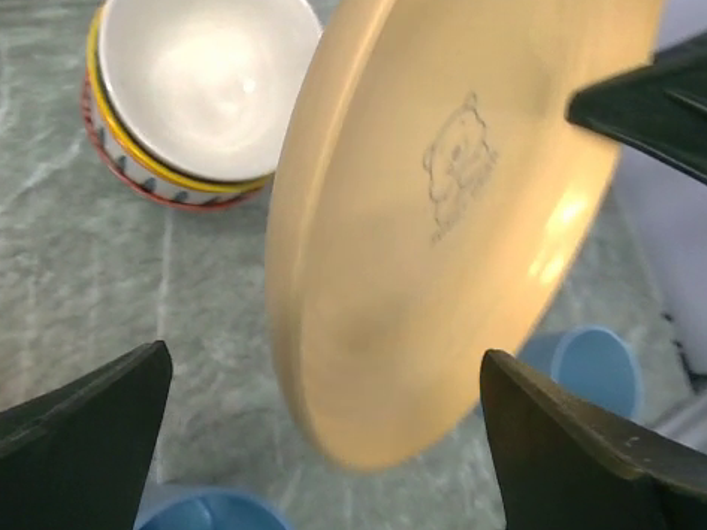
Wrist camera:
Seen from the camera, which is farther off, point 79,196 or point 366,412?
point 79,196

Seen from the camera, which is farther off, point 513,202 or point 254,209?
point 254,209

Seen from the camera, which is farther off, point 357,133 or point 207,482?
point 207,482

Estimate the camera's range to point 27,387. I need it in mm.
about 325 mm

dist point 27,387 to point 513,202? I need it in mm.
about 280 mm

